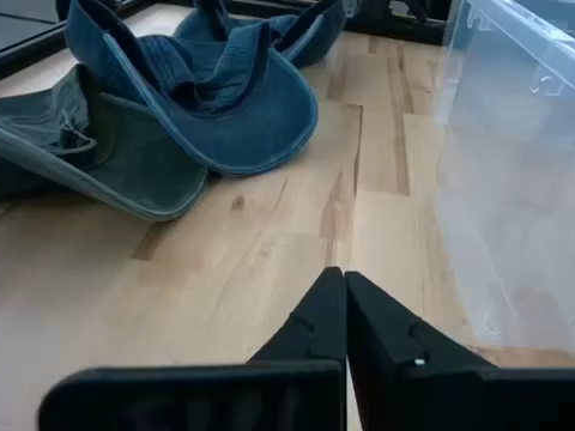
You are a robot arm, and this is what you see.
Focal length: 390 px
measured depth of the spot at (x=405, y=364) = 59 millimeters
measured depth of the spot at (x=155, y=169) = 186 millimeters
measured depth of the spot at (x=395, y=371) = 61 millimeters
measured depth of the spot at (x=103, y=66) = 193 millimeters
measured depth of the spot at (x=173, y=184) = 184 millimeters
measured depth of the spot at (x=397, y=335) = 68 millimeters
